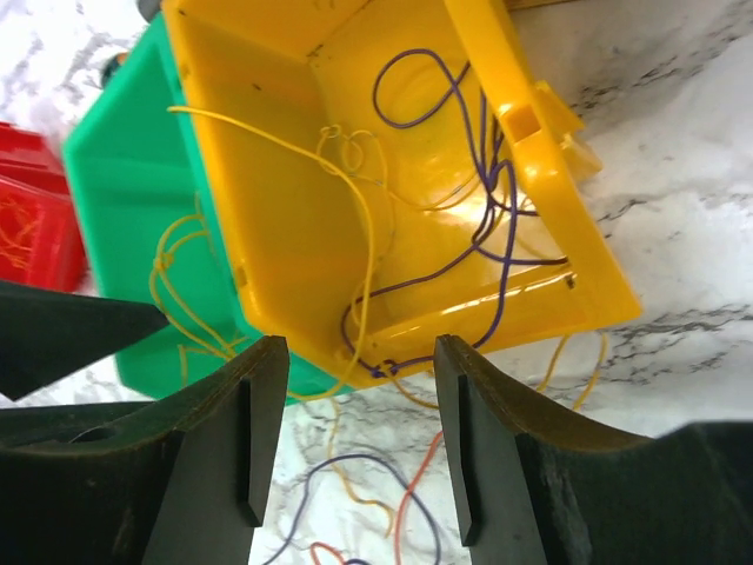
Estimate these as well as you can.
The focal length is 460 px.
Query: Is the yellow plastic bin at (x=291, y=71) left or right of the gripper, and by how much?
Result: The TCP must translate sideways to align with the yellow plastic bin at (x=291, y=71), by 3.6cm left.
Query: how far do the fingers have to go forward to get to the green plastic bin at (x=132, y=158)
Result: The approach depth from the fingertips to the green plastic bin at (x=132, y=158) is about 15.6cm.
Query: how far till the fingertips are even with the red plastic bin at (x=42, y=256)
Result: Along the gripper's pointing direction, the red plastic bin at (x=42, y=256) lies ahead of the fingertips by 18.9cm.
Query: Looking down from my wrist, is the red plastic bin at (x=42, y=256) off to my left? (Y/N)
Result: Y
